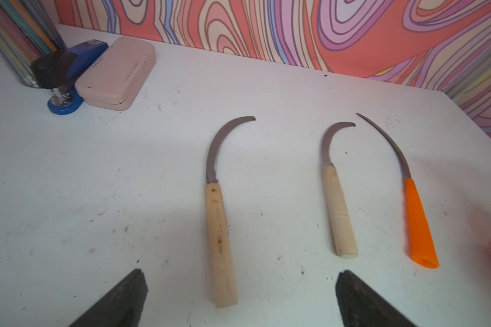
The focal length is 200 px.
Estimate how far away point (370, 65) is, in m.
0.556
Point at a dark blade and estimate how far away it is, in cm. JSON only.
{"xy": [228, 127], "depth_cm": 33.8}
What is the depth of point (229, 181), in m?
0.280
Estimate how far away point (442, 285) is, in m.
0.256
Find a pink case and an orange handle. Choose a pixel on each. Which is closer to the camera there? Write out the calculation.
Pink case: pixel (108, 86), depth ≈ 29.2 cm
Orange handle: pixel (423, 254), depth ≈ 25.9 cm
Comparison: 25.9 < 29.2
Closer: orange handle
